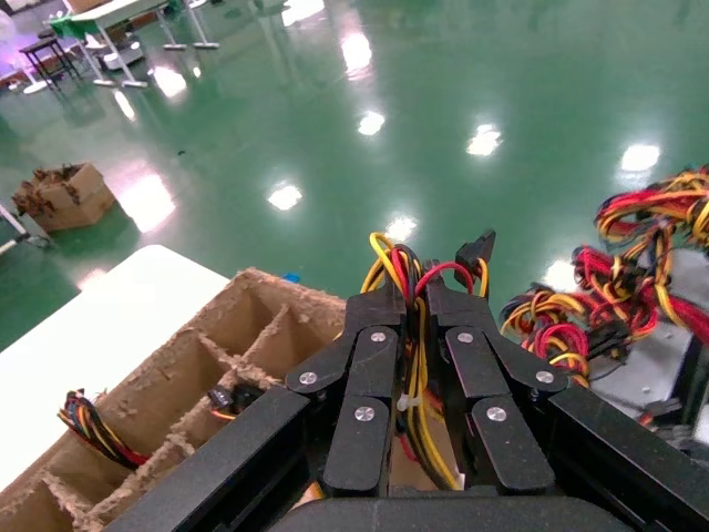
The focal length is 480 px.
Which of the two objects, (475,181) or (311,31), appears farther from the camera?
(311,31)

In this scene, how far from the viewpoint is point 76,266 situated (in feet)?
8.936

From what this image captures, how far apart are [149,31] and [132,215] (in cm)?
459.1

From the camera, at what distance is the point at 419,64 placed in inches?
137.24

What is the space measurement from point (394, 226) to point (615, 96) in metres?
1.427

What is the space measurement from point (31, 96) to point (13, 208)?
8.830 feet

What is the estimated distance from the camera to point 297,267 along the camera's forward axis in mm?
2220

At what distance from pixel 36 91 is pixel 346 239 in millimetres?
5223

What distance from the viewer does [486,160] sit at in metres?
2.415

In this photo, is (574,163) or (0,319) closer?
(574,163)

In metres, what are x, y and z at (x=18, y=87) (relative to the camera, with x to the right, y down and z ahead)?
(-4.014, -2.140, 5.976)

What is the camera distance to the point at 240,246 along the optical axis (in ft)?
8.066

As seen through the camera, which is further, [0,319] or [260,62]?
[260,62]

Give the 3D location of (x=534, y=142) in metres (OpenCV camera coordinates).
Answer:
(0.913, -0.626, 2.404)

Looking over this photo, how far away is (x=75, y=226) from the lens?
10.061 feet

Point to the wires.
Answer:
[401,267]

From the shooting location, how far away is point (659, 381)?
334 millimetres

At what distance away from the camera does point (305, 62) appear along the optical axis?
13.604 ft
